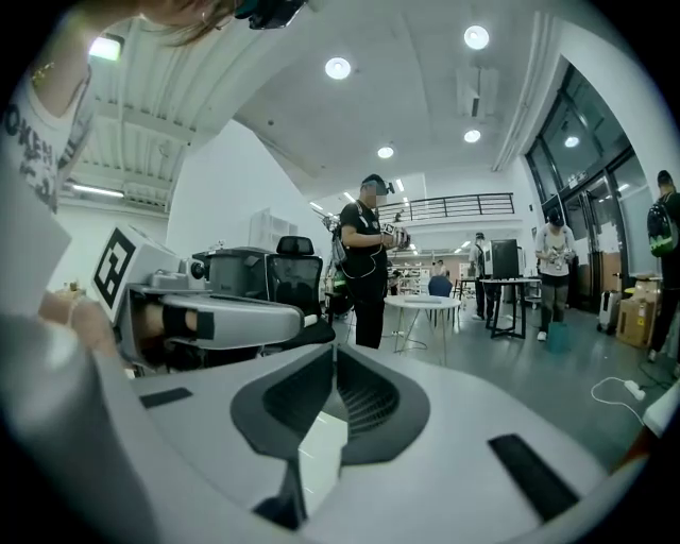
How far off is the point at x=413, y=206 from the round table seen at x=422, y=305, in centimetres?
556.1 centimetres
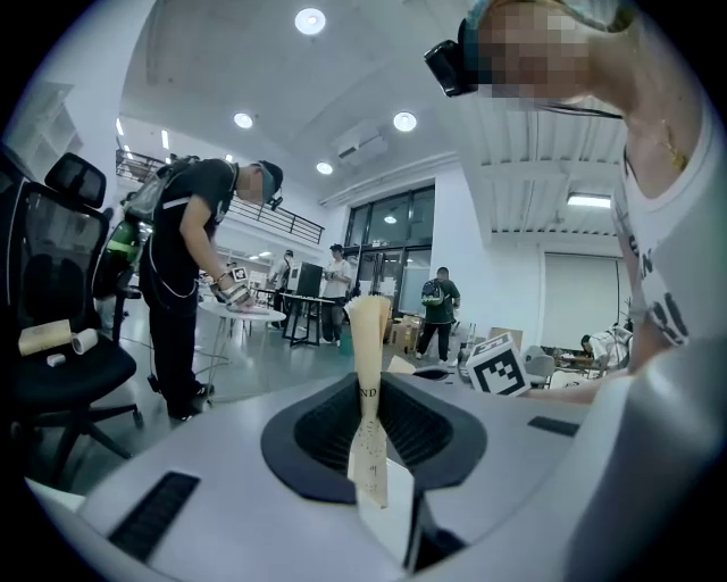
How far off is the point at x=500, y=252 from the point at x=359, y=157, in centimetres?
436.2 centimetres
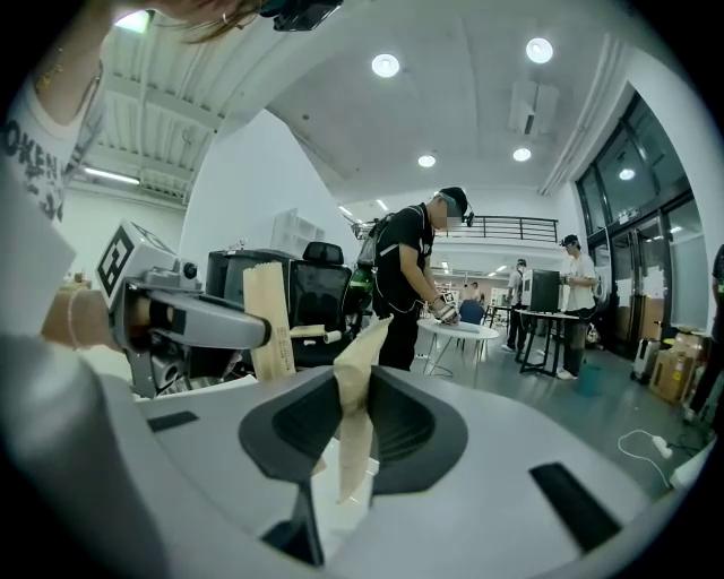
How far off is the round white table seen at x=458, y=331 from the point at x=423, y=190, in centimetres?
673.0 centimetres
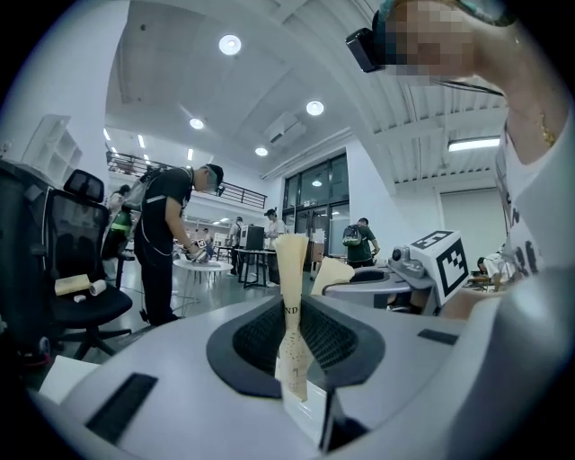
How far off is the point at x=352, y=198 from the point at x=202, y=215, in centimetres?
583.6 centimetres
